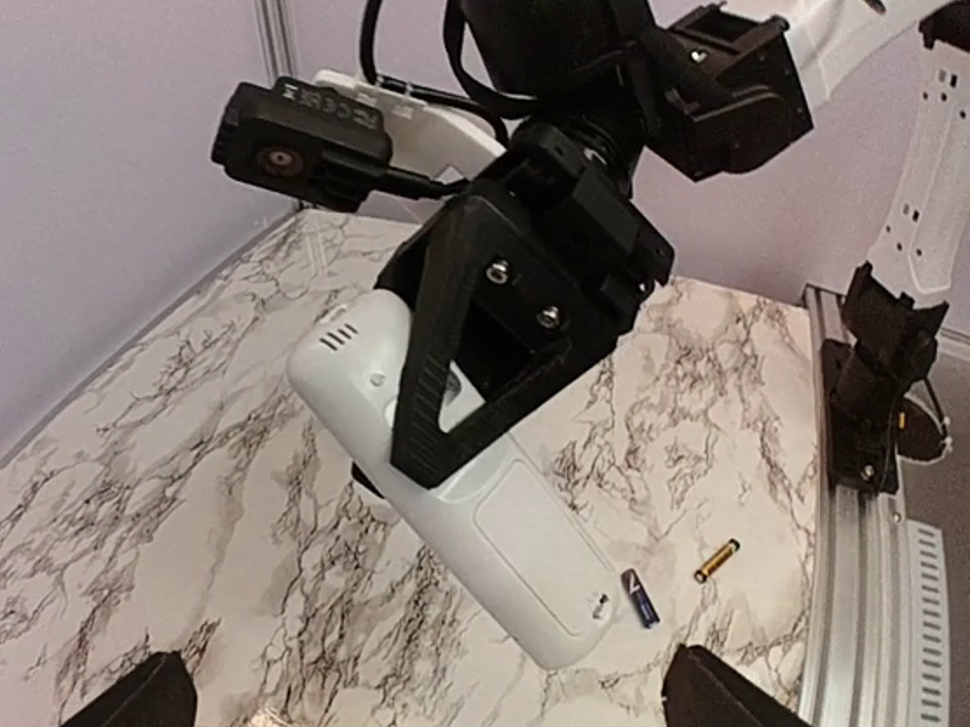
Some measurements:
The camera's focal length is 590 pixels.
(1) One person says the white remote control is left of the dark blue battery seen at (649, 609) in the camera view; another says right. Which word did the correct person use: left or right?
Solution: left
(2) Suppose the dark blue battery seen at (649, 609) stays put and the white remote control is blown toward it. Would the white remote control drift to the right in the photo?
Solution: yes
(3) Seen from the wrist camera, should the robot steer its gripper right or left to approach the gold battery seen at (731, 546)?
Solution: right
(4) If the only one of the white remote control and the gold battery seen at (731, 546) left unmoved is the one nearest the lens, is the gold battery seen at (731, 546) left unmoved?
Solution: no
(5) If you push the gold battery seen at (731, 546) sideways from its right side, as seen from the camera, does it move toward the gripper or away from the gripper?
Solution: toward the gripper
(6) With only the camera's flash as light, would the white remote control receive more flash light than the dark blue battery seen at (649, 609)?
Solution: yes
